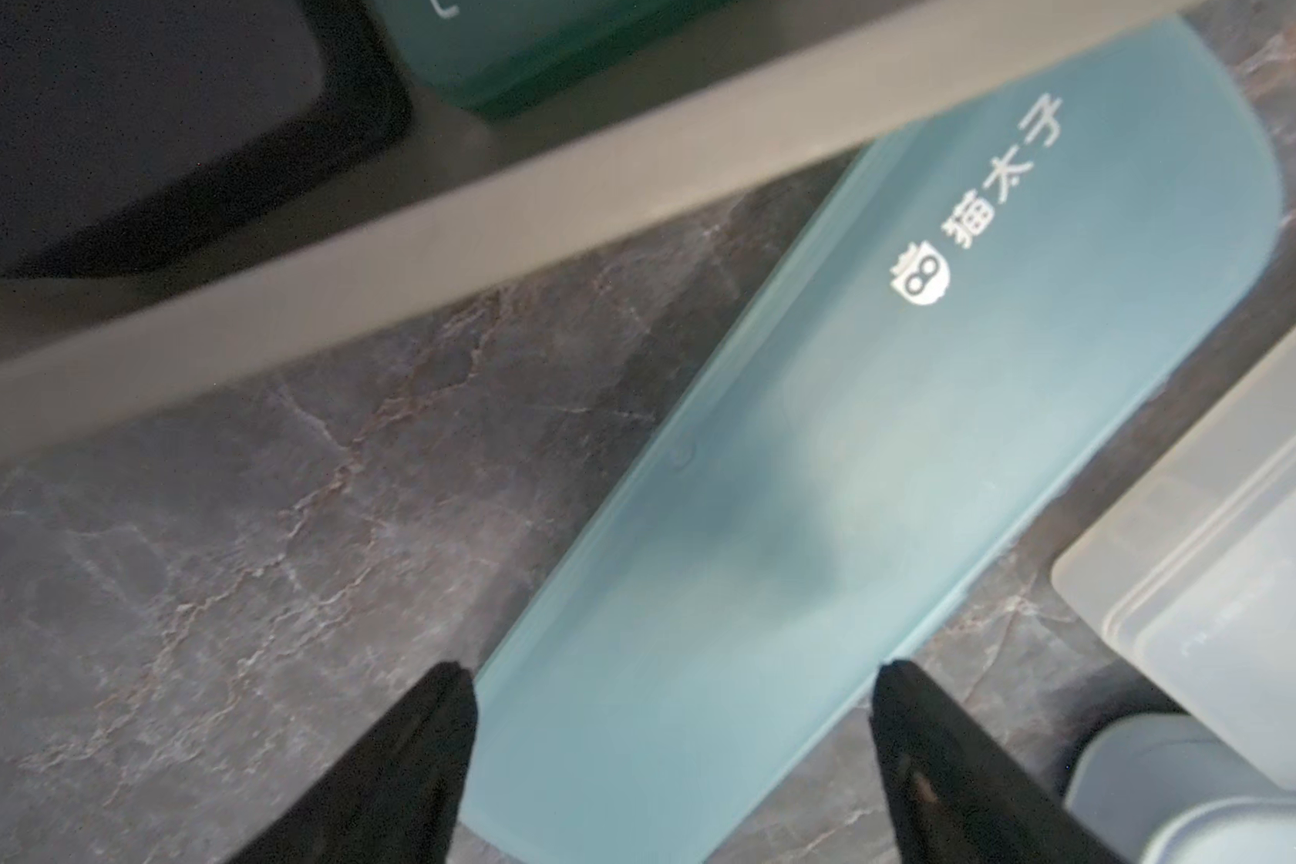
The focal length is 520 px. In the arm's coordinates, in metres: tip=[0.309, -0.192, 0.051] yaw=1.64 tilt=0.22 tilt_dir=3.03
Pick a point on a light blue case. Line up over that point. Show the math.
Light blue case: at (922, 377)
Spot straight below the gripper: (659, 620)
Offset right in the image ~ 0.053 m
Offset up in the image ~ 0.050 m
Image right, in the arm's axes = (cos(yaw), sin(yaw)) = (cos(1.64), sin(1.64)) = (-0.069, 0.998)
Image up, in the arm's axes = (-sin(yaw), cos(yaw)) = (-0.998, -0.069)
Move = offset right * image right + offset up * image up = 0.053 * (-0.069, 0.998) + 0.050 * (-0.998, -0.069) = (-0.054, 0.049) m
Goal = tip + move = (0.309, -0.192) + (-0.054, 0.049) = (0.255, -0.143) m
Distance to move = sqrt((-0.054)**2 + 0.049**2) = 0.073 m
Lined up to begin with (within 0.02 m)? 0.073 >= 0.02, so no
